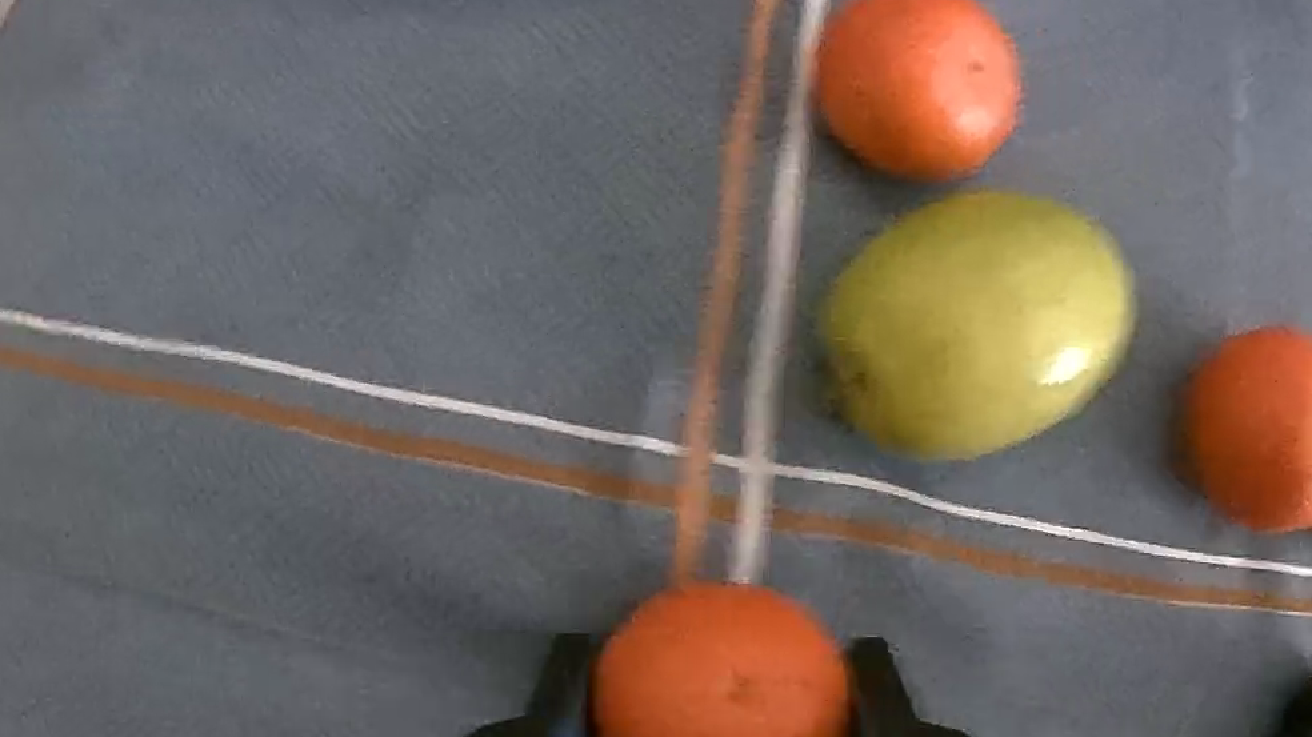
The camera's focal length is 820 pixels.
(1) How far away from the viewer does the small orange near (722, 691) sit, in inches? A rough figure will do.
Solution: 4
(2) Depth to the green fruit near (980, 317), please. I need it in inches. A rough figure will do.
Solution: 4
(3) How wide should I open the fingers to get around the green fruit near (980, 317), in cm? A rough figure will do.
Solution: 4
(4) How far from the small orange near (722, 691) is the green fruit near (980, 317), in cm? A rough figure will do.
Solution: 6
